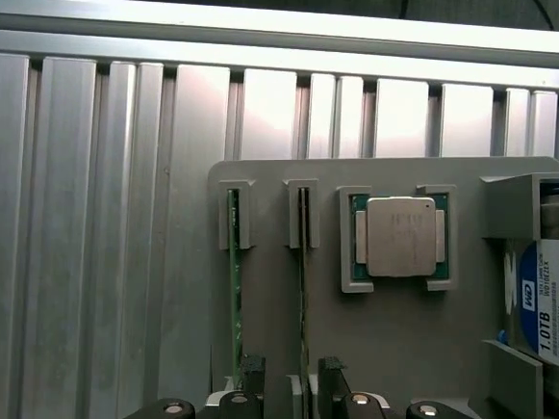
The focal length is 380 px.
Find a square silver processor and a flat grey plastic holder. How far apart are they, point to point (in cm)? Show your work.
Square silver processor: pixel (400, 236), depth ≈ 20.3 cm
Flat grey plastic holder: pixel (390, 327), depth ≈ 21.7 cm
Offset in the image plane ≈ 5.3 cm
Depth offset = 21.7 − 20.3 = 1.4 cm
Straight-line distance = √(offset in the image plane² + depth offset²) = √(5.3² + 1.4²) = 5.5 cm
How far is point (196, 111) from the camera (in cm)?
22.5
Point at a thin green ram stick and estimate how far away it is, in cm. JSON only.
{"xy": [303, 279], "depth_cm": 20.7}
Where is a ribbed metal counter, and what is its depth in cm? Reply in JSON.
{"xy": [81, 231], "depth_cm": 22.4}
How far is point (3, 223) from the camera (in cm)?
22.2
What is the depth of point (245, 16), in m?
0.226
